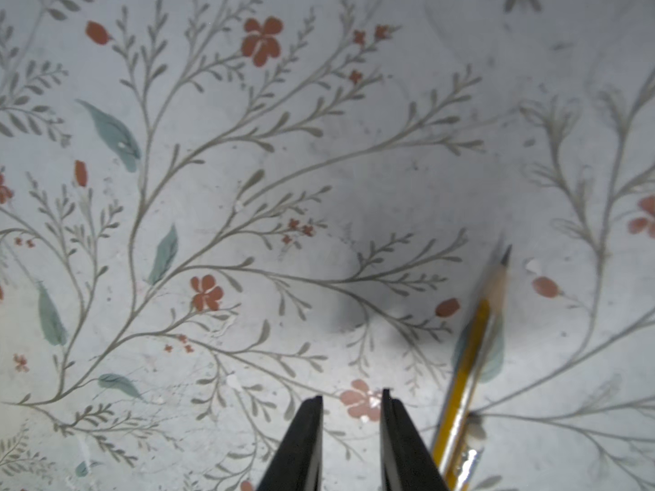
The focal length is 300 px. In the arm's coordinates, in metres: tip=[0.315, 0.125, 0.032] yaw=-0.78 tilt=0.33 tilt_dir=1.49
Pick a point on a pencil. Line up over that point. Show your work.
Pencil: at (450, 432)
Where the gripper would land: (369, 370)
Error right in the image ≈ 0.030 m
Error up in the image ≈ -0.016 m
Image right, in the arm's axes = (cos(yaw), sin(yaw)) = (cos(-0.78), sin(-0.78)) = (0.711, -0.703)
Image up, in the arm's axes = (-sin(yaw), cos(yaw)) = (0.703, 0.711)
Move = error right × image right + error up × image up = 0.030 × (0.711, -0.703) + (-0.016) × (0.703, 0.711) = (0.010, -0.032) m
Goal = tip + move = (0.315, 0.125) + (0.010, -0.032) = (0.325, 0.093) m
Length of the move = √(0.010² + (-0.032)²) = 0.034 m
Lined up already (within 0.02 m)? 0.034 ≥ 0.02, so no
